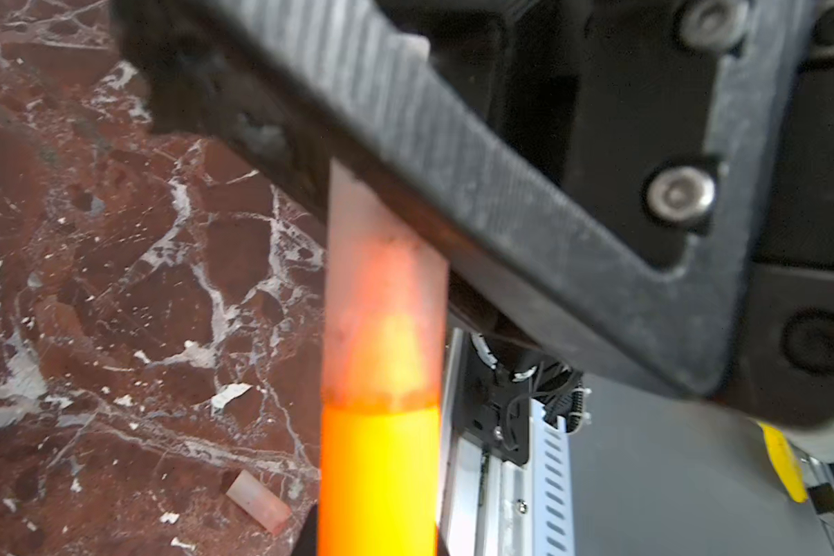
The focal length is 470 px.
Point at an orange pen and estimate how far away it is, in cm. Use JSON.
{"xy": [384, 330], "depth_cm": 5.6}
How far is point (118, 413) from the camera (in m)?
0.268
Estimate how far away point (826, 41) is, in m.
0.068
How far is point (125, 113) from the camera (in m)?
0.400
